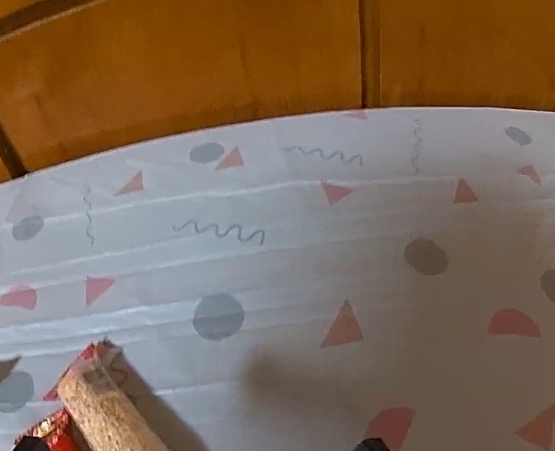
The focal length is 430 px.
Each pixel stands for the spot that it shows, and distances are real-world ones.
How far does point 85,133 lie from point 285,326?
29.9 cm

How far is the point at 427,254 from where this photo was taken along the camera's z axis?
27.2cm

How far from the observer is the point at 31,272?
0.920ft

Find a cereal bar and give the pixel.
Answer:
(120, 435)

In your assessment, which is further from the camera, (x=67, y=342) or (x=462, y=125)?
(x=462, y=125)

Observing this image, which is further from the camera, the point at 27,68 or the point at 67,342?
the point at 27,68

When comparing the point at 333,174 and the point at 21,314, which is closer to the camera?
the point at 21,314

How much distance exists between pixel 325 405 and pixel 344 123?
273 mm

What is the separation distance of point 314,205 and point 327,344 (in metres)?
0.115

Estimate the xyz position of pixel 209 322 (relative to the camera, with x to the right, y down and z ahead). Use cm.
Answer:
(-4.0, 5.7, 24.1)

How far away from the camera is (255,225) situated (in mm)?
298

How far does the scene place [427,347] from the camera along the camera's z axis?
0.222m

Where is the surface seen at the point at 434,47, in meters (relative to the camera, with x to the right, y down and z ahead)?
(0.164, -0.188, 0.391)

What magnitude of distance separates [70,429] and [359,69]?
39.3cm

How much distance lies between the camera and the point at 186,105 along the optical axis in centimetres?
40.2

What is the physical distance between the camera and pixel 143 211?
12.54 inches

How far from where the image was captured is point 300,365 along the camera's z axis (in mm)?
219

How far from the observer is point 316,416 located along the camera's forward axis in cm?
19.7
